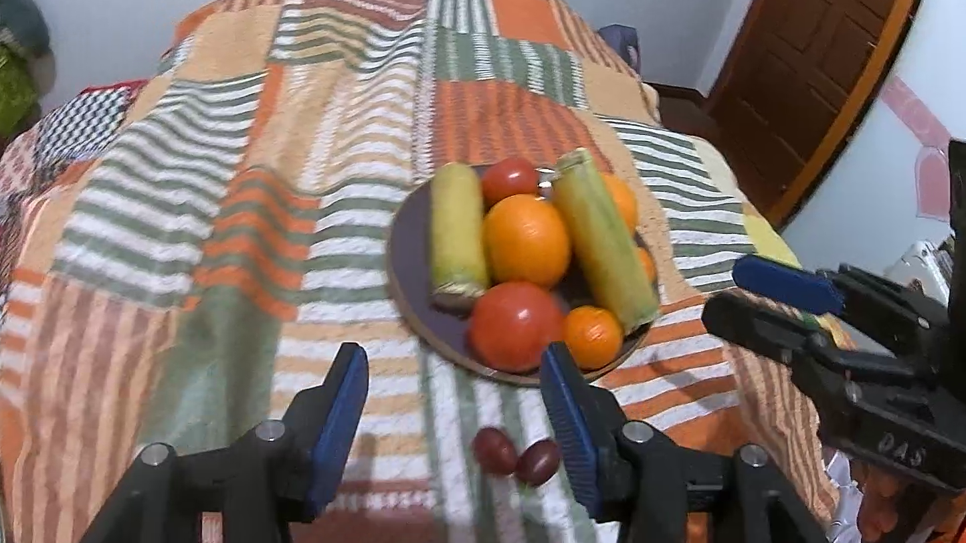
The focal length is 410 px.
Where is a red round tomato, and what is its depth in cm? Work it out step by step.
Location: (516, 318)
Edge pixels: (483, 361), (544, 290)
Size in pixels = √((544 − 483)² + (361 − 290)²) = 94 px
Physical size ≈ 4.9 cm
Distance from the camera = focal length × physical size / size in pixels = 410 × 4.9 / 94 = 21.4 cm
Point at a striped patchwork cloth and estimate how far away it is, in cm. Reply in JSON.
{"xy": [192, 279], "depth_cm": 23.8}
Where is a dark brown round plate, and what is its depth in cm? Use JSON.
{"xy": [441, 330], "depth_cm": 23.3}
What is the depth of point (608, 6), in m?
1.417
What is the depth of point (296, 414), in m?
0.081
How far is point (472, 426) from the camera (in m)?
0.203
